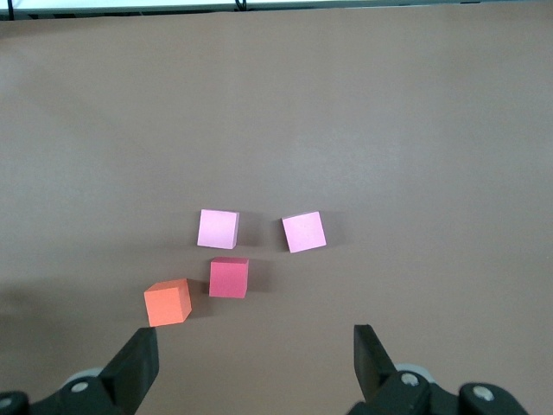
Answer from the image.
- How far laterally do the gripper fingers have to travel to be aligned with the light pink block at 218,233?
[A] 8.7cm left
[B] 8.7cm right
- A
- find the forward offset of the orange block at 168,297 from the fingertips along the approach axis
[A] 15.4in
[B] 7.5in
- A
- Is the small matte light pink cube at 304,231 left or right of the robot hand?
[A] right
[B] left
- A
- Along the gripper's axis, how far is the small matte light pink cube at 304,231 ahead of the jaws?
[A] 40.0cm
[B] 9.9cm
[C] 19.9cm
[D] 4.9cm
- A
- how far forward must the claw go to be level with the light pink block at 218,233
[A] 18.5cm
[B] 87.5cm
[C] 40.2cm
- C
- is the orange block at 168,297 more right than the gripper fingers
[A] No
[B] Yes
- A
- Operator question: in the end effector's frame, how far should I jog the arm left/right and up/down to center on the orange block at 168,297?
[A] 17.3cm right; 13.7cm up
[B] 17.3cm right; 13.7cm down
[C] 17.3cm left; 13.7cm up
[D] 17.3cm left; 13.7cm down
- D
